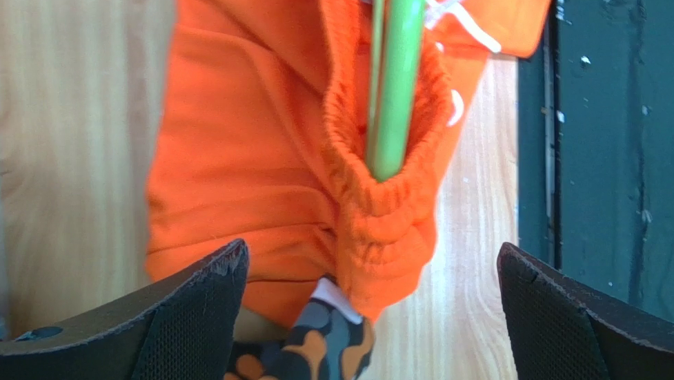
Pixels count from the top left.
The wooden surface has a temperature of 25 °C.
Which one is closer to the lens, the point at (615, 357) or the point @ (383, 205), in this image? In the comparison between the point at (615, 357) and the point @ (383, 205), the closer to the camera is the point at (615, 357).
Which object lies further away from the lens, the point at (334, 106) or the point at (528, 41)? Of the pair the point at (334, 106) and the point at (528, 41), the one farther out is the point at (528, 41).
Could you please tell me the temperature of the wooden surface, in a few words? It is 25 °C.
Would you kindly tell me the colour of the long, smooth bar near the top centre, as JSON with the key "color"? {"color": "green"}
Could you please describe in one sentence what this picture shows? A close-up of crumpled orange fabric on a light wooden surface, with a green bar lying over it, a dark patterned cloth below, and two black gripper fingers at the bottom edge.
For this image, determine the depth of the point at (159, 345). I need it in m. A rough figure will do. The estimated depth of the point at (159, 345) from the camera is 0.09 meters.
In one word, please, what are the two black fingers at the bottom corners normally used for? Gripping
